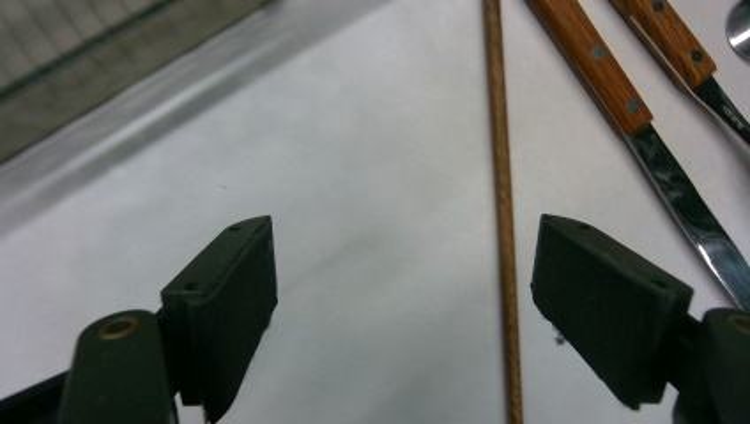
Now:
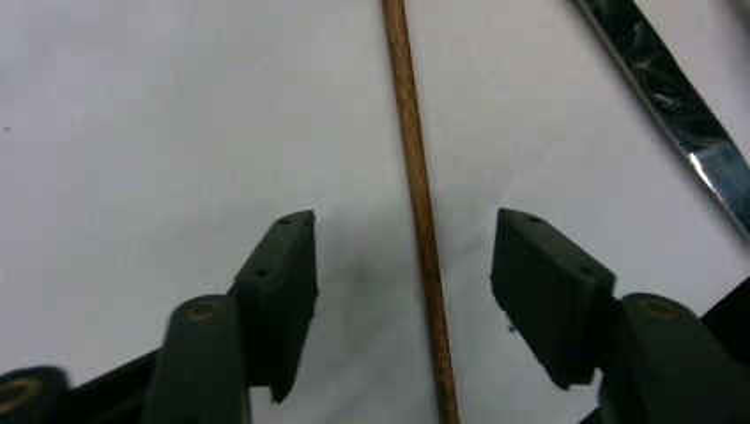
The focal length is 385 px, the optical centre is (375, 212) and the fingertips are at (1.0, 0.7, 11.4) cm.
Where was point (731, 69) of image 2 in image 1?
[735, 199]
